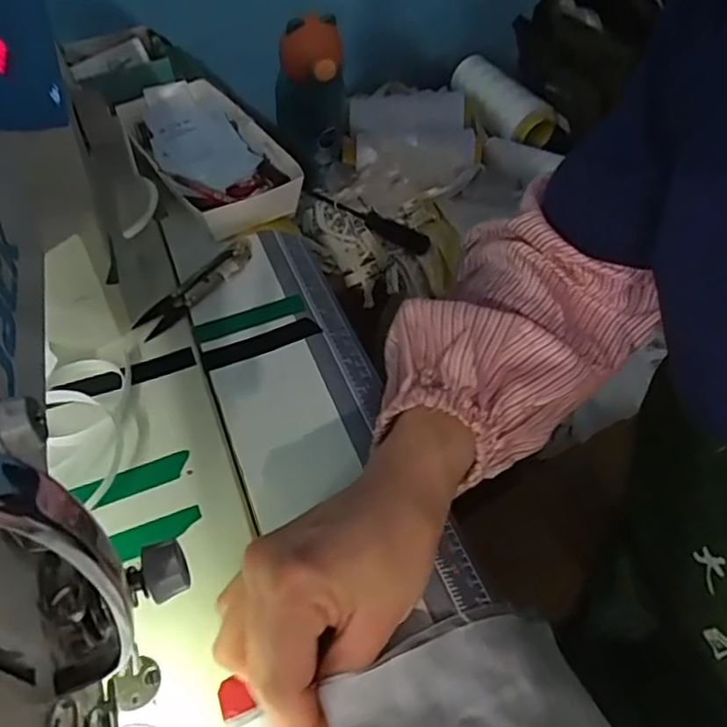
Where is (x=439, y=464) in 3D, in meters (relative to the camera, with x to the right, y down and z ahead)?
(0.035, 0.047, 0.288)

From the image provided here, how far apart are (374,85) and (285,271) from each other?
57.7cm

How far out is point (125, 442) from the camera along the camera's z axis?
1.216ft

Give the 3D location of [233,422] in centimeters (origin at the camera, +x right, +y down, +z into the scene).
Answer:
(-7.9, 3.6, 37.5)

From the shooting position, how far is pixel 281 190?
48.2 cm

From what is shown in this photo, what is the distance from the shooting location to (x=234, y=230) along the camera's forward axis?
49.3 cm

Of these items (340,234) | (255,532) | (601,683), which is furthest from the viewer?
(340,234)

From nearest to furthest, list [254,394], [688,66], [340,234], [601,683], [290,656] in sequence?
[290,656] < [688,66] < [254,394] < [601,683] < [340,234]

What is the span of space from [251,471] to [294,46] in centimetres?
51.7

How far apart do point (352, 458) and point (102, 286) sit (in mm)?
188

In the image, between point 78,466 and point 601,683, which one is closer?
point 78,466

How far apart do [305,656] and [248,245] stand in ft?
1.05

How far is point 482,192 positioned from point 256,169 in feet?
1.15

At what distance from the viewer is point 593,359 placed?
14.27 inches

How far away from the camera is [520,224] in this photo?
0.37 meters

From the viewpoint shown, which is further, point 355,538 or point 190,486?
point 190,486

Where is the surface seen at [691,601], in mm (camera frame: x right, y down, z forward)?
(205, 149, 388)

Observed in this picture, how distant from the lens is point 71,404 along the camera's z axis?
1.271 feet

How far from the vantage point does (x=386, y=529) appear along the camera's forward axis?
262 millimetres

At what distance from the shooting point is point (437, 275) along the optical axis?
73.6 cm

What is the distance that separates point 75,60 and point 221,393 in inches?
16.13

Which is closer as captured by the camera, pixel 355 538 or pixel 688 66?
pixel 355 538

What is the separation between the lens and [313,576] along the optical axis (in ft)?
0.79
